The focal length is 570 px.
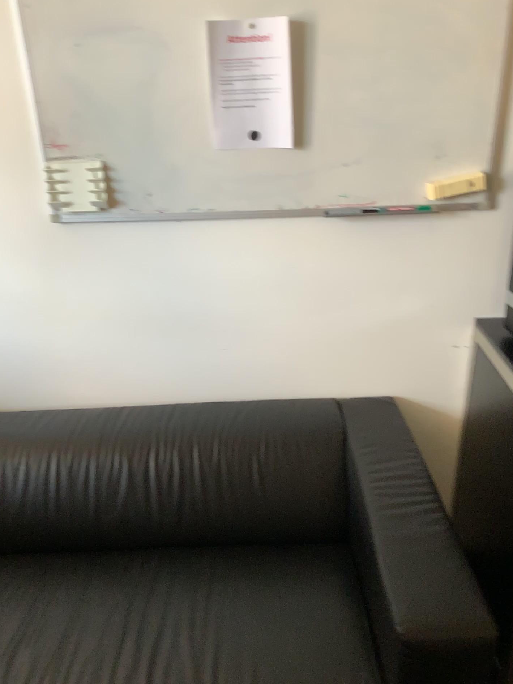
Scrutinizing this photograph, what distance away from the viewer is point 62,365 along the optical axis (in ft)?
6.01

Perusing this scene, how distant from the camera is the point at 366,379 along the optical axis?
5.95 ft

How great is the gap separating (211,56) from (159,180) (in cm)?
34

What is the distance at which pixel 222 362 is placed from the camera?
71.2 inches

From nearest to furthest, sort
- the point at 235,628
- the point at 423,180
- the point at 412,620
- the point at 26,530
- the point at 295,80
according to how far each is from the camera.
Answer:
the point at 412,620 < the point at 235,628 < the point at 295,80 < the point at 423,180 < the point at 26,530

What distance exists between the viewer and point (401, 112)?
4.79ft

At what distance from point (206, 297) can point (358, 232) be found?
0.48m

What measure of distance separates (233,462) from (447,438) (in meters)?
0.74

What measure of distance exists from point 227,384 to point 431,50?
1089 millimetres

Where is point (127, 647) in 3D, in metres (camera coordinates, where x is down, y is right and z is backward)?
(0.68, -0.29, -1.29)

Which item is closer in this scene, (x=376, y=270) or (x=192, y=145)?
(x=192, y=145)

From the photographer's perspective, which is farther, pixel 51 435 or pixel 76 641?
pixel 51 435

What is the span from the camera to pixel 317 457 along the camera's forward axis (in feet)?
5.37

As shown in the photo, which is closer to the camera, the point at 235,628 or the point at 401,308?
the point at 235,628

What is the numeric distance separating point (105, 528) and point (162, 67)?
125 centimetres

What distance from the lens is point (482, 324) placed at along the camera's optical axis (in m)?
1.69

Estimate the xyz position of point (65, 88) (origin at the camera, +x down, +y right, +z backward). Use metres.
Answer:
(-0.65, -0.49, -1.46)

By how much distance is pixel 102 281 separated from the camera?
1702mm

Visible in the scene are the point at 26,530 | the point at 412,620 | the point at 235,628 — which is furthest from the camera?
the point at 26,530

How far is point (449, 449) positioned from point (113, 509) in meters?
1.09

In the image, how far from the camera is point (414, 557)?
3.93ft

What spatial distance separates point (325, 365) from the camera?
5.90 feet

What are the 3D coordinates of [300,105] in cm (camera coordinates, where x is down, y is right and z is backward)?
(-60, 11, -146)
